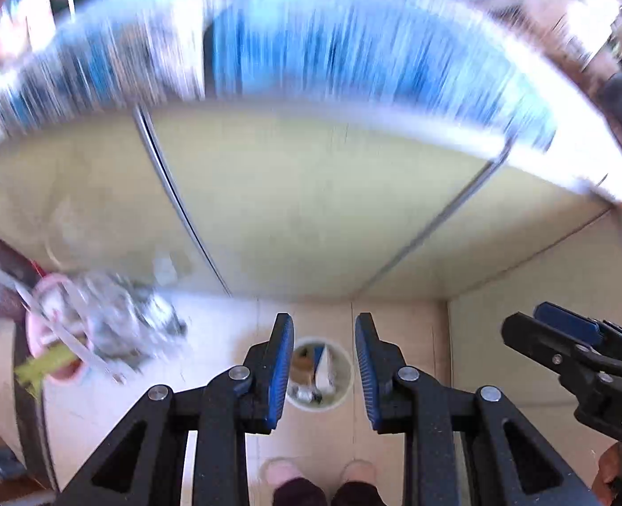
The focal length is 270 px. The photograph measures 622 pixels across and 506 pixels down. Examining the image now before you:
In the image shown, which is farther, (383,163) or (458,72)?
(383,163)

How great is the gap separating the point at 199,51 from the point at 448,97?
0.16m

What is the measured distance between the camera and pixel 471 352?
2.258ft

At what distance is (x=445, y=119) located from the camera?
0.529 ft

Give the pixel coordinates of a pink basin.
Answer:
(44, 323)

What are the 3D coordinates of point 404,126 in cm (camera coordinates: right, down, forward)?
(6.8, -9.4, 17.8)

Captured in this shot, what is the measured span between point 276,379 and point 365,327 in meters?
0.04

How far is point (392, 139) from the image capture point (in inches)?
7.75

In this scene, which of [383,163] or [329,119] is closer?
[329,119]

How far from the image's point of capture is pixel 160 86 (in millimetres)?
129

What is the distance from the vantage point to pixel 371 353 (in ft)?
0.29

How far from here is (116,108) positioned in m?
0.14

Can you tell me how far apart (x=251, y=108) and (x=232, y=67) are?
44 mm

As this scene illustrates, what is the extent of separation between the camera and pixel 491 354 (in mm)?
599

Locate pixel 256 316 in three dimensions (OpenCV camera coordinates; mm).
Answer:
(-156, 180, 750)

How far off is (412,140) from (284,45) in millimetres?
126

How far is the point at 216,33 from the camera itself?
105 mm

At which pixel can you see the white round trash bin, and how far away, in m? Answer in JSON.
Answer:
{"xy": [349, 383], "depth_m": 0.627}

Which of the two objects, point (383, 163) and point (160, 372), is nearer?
point (383, 163)
